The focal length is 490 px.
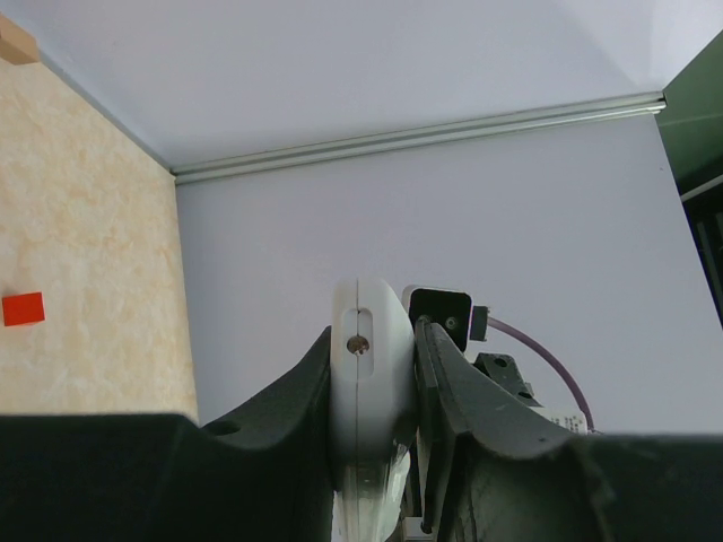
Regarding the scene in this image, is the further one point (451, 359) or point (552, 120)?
point (552, 120)

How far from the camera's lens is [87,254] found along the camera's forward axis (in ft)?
1.88

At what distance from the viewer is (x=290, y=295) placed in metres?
0.90

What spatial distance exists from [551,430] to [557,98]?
0.93 metres

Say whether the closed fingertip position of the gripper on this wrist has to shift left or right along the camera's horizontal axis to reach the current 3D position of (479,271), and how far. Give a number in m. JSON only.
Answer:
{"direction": "right", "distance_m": 0.209}

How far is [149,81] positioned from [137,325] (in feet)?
1.07

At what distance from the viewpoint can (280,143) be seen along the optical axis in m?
0.91

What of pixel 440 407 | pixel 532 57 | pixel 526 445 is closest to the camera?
pixel 526 445

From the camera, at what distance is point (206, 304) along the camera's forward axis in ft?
2.97

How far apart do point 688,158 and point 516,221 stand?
175.5 cm

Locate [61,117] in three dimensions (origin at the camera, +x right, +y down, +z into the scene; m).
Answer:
(-0.338, -0.173, 0.564)

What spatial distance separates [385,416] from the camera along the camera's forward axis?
104 millimetres

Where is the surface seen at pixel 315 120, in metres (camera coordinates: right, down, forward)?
(-0.078, -0.259, 0.844)

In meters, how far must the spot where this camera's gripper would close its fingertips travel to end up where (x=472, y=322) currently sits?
0.18

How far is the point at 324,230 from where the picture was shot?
91.9 cm

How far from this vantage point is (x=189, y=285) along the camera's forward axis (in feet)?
3.00

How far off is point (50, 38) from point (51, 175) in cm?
16.1

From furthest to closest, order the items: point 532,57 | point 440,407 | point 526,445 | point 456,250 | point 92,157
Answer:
1. point 456,250
2. point 532,57
3. point 92,157
4. point 440,407
5. point 526,445

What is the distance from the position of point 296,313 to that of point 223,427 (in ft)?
2.72

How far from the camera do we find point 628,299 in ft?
2.81

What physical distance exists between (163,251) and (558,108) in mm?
752

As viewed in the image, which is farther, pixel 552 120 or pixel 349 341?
pixel 552 120

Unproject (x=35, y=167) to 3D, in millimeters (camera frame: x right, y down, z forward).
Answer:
(-328, -104, 503)

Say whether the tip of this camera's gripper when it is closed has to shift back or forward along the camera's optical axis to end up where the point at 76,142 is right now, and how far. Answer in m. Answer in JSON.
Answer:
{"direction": "forward", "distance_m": 0.437}

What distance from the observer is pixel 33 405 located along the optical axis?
1.461ft

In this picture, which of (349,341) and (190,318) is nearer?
(349,341)

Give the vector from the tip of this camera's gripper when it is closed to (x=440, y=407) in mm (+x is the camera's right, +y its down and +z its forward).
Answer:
(8, 7, -57)
